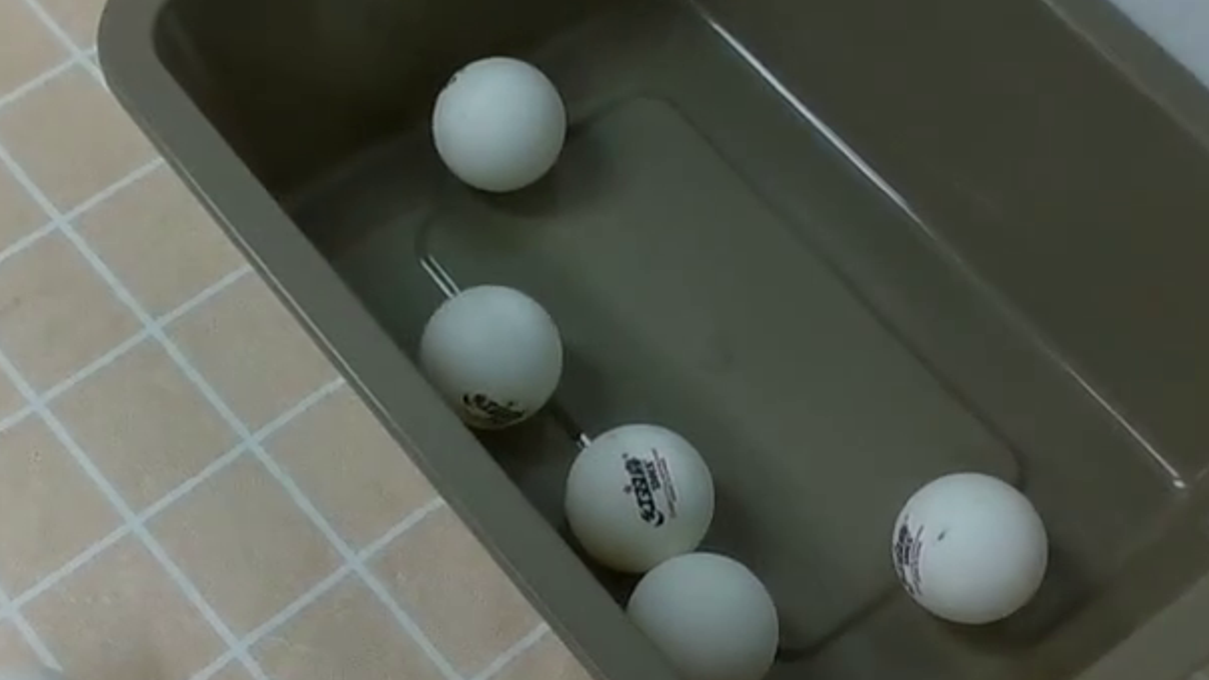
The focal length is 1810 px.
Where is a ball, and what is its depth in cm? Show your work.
Pixel: (965, 537)
Opposite edges: (915, 493), (1025, 603)
Apparent span = sqrt((1025 - 915)^2 + (603 - 493)^2) = 156 px
Real span: about 4.0 cm
Depth = focal length * real span / apparent span = 1810 * 4.0 / 156 = 46.4 cm
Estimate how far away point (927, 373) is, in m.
0.53
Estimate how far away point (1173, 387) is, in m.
0.51
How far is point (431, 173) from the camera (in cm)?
55.9
